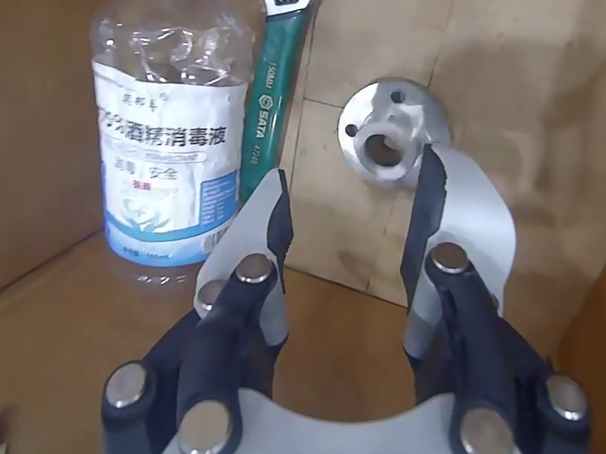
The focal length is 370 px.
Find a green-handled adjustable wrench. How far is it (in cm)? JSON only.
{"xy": [284, 39], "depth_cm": 17.8}
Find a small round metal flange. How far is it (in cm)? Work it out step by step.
Position in the image: (386, 141)
Opposite edges: (357, 173), (425, 88)
Span in the image = √((425 - 357)² + (173 - 88)²) = 109 px
True span ≈ 5.4 cm
Distance from the camera = focal length × true span / span in the image = 370 × 5.4 / 109 = 18.3 cm
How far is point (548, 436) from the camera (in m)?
0.06
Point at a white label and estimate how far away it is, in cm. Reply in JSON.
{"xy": [169, 108], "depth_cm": 14.8}
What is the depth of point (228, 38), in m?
0.16
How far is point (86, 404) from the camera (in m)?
0.15
